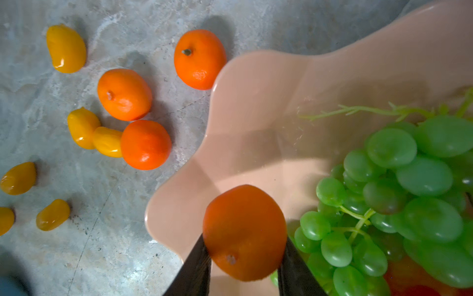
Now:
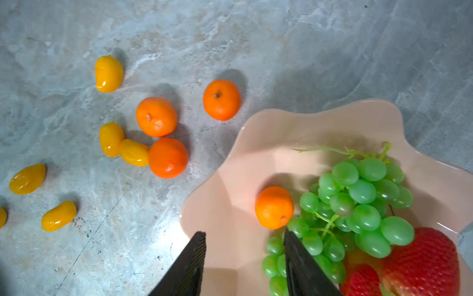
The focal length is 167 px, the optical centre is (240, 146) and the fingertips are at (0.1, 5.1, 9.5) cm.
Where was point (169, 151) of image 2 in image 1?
[140, 137]
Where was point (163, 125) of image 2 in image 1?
[130, 104]
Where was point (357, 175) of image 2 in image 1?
[415, 149]
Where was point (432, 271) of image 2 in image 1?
out of view
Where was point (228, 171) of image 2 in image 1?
[208, 156]
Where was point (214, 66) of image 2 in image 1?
[189, 17]
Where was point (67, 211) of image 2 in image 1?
[60, 209]
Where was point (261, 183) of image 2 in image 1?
[261, 168]
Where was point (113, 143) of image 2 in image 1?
[85, 133]
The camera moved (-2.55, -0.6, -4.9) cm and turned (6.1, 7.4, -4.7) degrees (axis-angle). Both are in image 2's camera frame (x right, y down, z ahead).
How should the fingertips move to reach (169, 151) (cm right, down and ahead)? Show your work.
In image 1: (140, 137)
Lens distortion: small
Corrected for the turn = (140, 137) rotated by (-6.1, -7.4, 4.7) degrees = (109, 145)
Parallax in x = 109 - 169 = -60 px
Pixels from centre = 109 - 240 = -131 px
Depth = (focal length * move right - pixels from centre * move ahead) / parallax = (167 * (-2.55) - (-131) * (-4.9)) / (-60) = (-425.85 - 641.9) / (-60) = -1067.75 / (-60) = 17.8 cm
Right of the camera = (x - centre x) * depth / focal length = (169 - 240) * 17.8 / 167 = -7.6 cm
Down from the camera = (y - centre y) * depth / focal length = (151 - 146) * 17.8 / 167 = 0.5 cm
Offset = (right, down, depth) - fingertips = (-7.6, 0.5, 17.8) - (0.1, 5.1, 9.5) = (-7.7, -4.6, 8.3) cm
Between the fingers? no
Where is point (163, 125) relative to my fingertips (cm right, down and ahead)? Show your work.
In image 1: (130, 104)
Lens distortion: small
Corrected for the turn = (130, 104) rotated by (-6.1, -7.4, 4.7) degrees = (103, 109)
Parallax in x = 103 - 163 = -60 px
Pixels from centre = 103 - 240 = -137 px
Depth = (focal length * move right - pixels from centre * move ahead) / parallax = (167 * (-2.55) - (-137) * (-4.9)) / (-60) = (-425.85 - 671.3) / (-60) = -1097.15 / (-60) = 18.3 cm
Right of the camera = (x - centre x) * depth / focal length = (163 - 240) * 18.3 / 167 = -8.4 cm
Down from the camera = (y - centre y) * depth / focal length = (125 - 146) * 18.3 / 167 = -2.3 cm
Offset = (right, down, depth) - fingertips = (-8.4, -2.3, 18.3) - (0.1, 5.1, 9.5) = (-8.5, -7.4, 8.8) cm
Between the fingers? no
